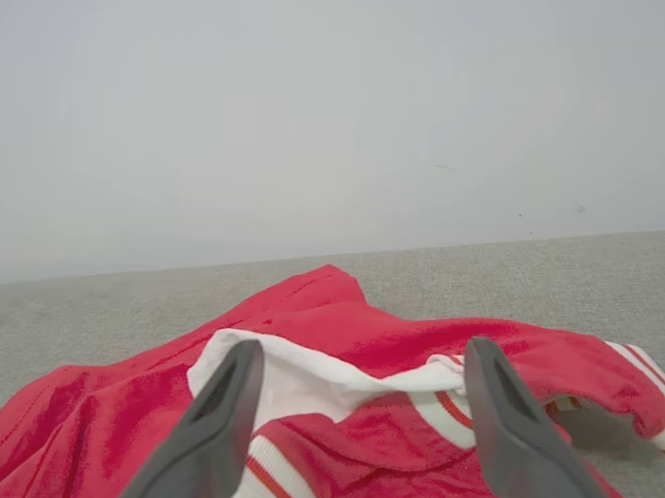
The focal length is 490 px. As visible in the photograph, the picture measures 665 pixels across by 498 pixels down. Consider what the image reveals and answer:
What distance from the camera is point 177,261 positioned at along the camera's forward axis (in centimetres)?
64.0

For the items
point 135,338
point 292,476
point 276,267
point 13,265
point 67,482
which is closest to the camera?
point 292,476

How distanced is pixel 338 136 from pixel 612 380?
427 mm

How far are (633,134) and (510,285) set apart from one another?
0.309m

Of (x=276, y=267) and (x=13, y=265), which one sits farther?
(x=13, y=265)

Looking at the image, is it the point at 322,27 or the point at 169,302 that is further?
the point at 322,27

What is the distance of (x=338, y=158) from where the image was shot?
56.3 centimetres

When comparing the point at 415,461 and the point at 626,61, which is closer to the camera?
the point at 415,461

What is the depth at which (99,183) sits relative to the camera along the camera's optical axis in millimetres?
600

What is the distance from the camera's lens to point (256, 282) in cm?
40.1

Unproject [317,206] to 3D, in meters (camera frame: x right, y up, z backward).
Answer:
(-0.018, 0.050, -0.592)

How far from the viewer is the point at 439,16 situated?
0.486 m

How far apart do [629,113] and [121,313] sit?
0.523 metres

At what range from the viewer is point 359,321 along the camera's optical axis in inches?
9.77

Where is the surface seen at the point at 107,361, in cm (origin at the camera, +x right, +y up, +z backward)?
(-14.6, -7.3, -32.4)

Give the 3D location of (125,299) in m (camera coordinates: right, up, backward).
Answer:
(-0.170, -0.042, -0.412)

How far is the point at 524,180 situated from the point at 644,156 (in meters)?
0.127

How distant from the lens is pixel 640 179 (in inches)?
21.18

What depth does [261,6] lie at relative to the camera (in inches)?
19.49

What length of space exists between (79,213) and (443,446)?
58.5 cm

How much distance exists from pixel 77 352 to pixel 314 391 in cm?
23.4

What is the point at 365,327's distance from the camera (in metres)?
0.244

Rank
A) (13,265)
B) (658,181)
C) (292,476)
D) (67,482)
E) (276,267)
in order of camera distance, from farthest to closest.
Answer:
(13,265) → (658,181) → (276,267) → (67,482) → (292,476)
